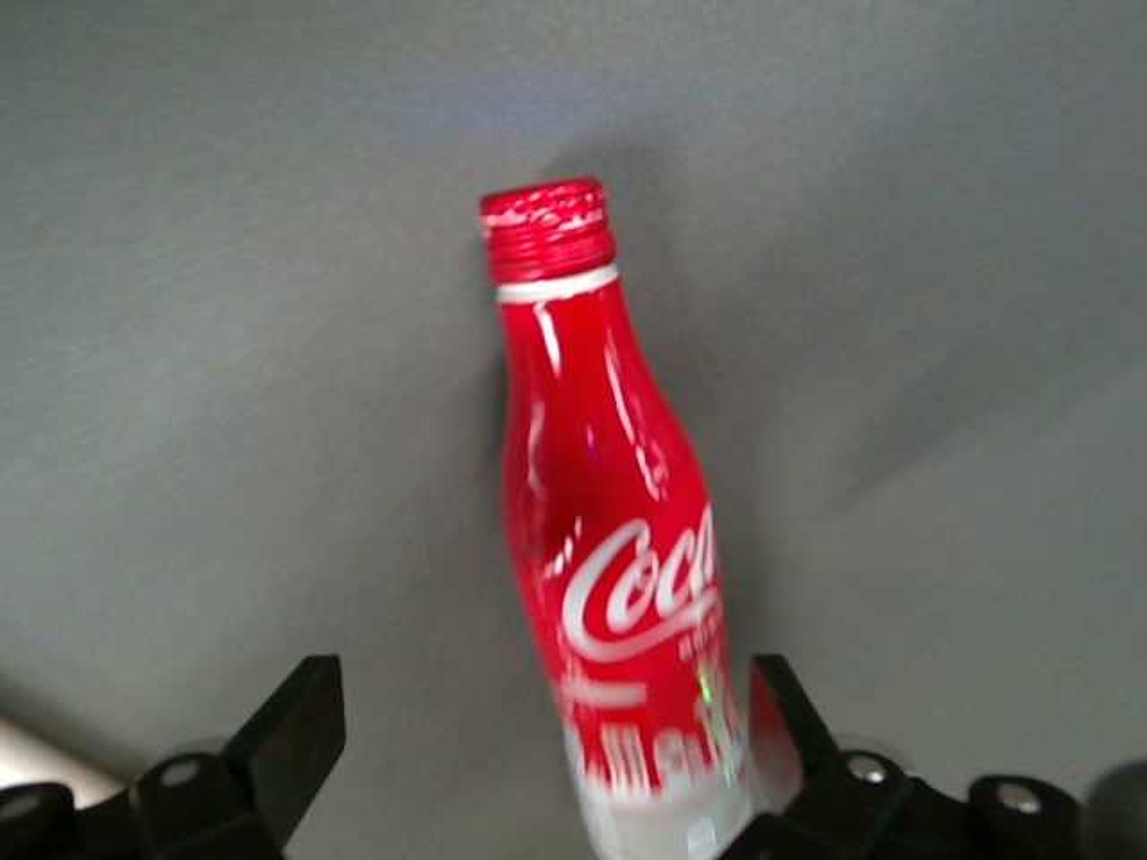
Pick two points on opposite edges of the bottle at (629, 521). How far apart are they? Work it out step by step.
Real span ~ 4.8 cm
Edge pixels: (508, 543), (711, 507)
Span in the image = sqrt((711 - 508)**2 + (543 - 507)**2) = 206 px
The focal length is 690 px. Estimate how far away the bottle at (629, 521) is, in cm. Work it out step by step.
Depth = focal length * real span / span in the image = 690 * 4.8 / 206 = 16.1 cm
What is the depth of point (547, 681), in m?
0.216
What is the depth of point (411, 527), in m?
0.193
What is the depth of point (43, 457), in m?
0.181
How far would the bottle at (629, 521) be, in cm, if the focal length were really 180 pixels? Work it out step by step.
Depth = focal length * real span / span in the image = 180 * 4.8 / 206 = 4.2 cm
